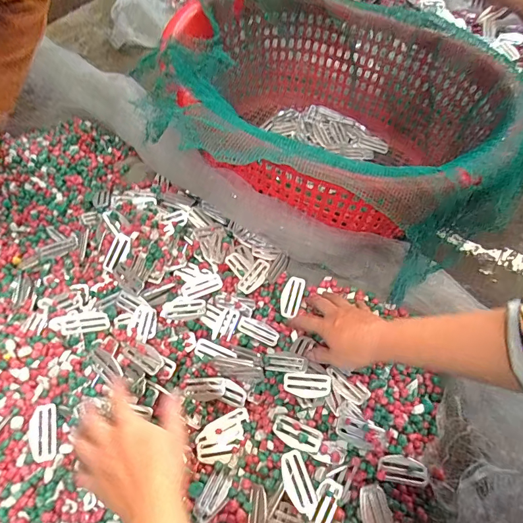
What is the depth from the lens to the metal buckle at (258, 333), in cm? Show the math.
Opposite edges: (239, 320), (278, 340)
Real span across the line of sight: about 6.1 cm
Apparent span = sqrt((278 - 239)^2 + (340 - 320)^2) = 44 px
Focal length: about 370 px
Distance = focal length * real span / apparent span = 370 * 6.1 / 44 = 51.3 cm
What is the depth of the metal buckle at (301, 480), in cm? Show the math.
Opposite edges: (285, 453), (310, 519)
Real span across the line of sight: about 7.8 cm
Apparent span = sqrt((310 - 285)^2 + (519 - 453)^2) = 71 px
Distance = focal length * real span / apparent span = 370 * 7.8 / 71 = 40.6 cm
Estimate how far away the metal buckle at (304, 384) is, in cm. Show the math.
Opposite edges: (283, 384), (331, 388)
Real span across the line of sight: about 6.1 cm
Apparent span = sqrt((331 - 283)^2 + (388 - 384)^2) = 48 px
Distance = focal length * real span / apparent span = 370 * 6.1 / 48 = 47.0 cm
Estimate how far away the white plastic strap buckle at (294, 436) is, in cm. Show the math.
Opposite edges: (273, 424), (320, 446)
Real span across the line of sight: about 6.2 cm
Apparent span = sqrt((320 - 273)^2 + (446 - 424)^2) = 52 px
Distance = focal length * real span / apparent span = 370 * 6.2 / 52 = 44.1 cm
